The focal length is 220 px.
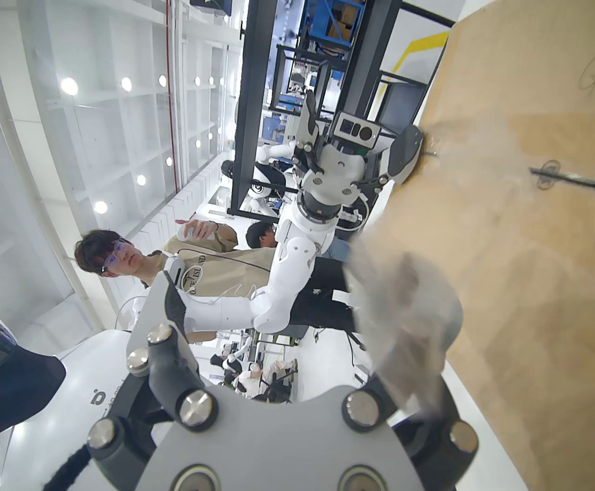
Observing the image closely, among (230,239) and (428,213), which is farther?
(230,239)

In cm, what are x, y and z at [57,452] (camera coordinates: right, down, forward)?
(-30.5, 27.0, 25.9)

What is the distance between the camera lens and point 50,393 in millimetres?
309

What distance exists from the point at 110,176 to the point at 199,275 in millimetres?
3730

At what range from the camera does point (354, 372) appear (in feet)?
5.172

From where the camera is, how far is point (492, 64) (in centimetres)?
13.2

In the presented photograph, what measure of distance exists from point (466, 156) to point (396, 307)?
0.142 meters

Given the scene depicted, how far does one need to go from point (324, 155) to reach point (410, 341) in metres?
0.221

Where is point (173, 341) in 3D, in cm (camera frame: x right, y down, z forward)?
(-4.0, 3.3, 7.6)

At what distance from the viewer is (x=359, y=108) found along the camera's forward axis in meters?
0.609

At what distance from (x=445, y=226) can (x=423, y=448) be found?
14.5cm

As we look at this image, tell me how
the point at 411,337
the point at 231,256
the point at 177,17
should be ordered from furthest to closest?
1. the point at 177,17
2. the point at 231,256
3. the point at 411,337

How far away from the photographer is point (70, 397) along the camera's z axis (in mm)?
308

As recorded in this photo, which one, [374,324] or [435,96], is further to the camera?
[435,96]

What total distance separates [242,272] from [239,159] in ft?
1.354

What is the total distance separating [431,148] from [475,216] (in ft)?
0.291

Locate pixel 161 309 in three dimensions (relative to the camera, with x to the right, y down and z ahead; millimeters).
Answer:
(-52, 26, 91)

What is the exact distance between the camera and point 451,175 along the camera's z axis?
163 mm

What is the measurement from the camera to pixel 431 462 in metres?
0.056

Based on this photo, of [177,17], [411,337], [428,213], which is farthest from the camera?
[177,17]

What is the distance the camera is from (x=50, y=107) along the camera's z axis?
2377mm

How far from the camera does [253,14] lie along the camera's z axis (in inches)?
19.91
